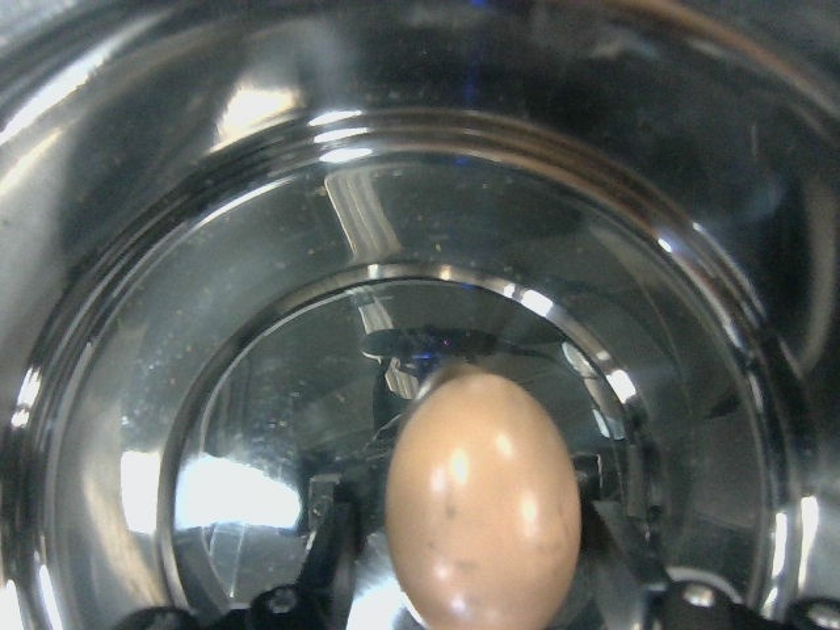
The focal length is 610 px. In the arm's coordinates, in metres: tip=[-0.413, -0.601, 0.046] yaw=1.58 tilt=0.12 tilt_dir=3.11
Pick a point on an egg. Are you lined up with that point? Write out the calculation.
Egg: pixel (484, 505)
Where the gripper would land: (470, 535)
Offset right in the picture ~ 0.001 m
Offset up in the picture ~ 0.015 m
Picture right, in the arm's axes = (cos(yaw), sin(yaw)) = (cos(1.58), sin(1.58)) = (-0.009, 1.000)
Picture up, in the arm's axes = (-sin(yaw), cos(yaw)) = (-1.000, -0.009)
Move = offset right * picture right + offset up * picture up = 0.001 * (-0.009, 1.000) + 0.015 * (-1.000, -0.009) = (-0.015, 0.001) m
Goal = tip + move = (-0.413, -0.601) + (-0.015, 0.001) = (-0.428, -0.600) m
Length of the move = sqrt((-0.015)**2 + 0.001**2) = 0.015 m
Lined up (within 0.02 m)? 0.015 < 0.02, so yes
